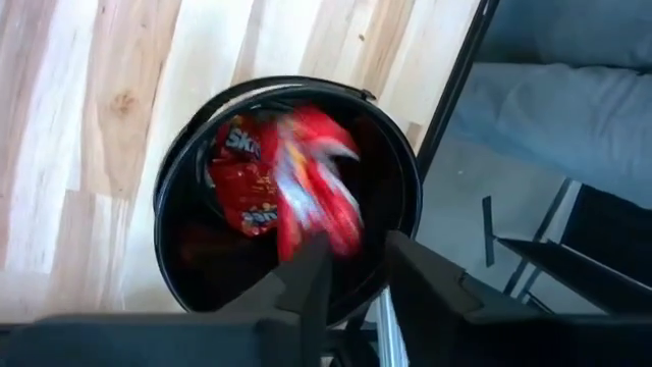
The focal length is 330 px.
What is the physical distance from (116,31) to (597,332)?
26.4 centimetres

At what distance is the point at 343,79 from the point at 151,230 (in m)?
0.197

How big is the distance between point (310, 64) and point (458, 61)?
146 millimetres

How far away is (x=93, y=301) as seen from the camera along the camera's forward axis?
10.28 inches

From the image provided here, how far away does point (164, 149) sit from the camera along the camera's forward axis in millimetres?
243

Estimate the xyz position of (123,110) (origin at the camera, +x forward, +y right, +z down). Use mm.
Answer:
(224, -141, -52)

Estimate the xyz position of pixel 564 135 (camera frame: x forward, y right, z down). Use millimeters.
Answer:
(463, 334, -73)

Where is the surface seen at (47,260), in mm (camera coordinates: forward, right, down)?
(239, -206, 54)

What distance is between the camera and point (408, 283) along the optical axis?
8.4cm

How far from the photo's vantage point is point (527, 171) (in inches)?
64.90

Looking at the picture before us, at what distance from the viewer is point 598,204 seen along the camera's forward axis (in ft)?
5.519

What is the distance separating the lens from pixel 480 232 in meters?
1.687

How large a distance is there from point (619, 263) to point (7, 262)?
209.1 cm

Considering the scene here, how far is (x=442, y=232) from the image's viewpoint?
5.193 feet

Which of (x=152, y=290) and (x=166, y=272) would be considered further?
(x=152, y=290)

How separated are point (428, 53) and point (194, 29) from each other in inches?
7.64

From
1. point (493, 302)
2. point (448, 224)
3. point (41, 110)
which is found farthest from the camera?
point (448, 224)

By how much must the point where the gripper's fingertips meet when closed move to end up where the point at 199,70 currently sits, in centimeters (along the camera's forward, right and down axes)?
(12.3, -10.2, -10.1)

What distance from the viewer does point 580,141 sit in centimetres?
44.7

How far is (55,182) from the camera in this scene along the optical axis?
0.224 m

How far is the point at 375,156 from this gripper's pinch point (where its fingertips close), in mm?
108

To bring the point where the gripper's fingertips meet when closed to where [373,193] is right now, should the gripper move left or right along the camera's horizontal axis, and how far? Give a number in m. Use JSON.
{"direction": "right", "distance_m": 0.020}

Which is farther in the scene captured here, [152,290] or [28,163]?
[152,290]

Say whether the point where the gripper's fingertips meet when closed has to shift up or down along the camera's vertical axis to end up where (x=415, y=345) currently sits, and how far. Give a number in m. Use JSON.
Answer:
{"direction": "down", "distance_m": 0.020}

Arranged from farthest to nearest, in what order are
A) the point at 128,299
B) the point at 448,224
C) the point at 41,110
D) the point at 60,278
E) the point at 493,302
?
the point at 448,224
the point at 128,299
the point at 60,278
the point at 41,110
the point at 493,302

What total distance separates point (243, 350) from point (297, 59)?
248 millimetres

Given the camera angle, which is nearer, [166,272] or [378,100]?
[166,272]
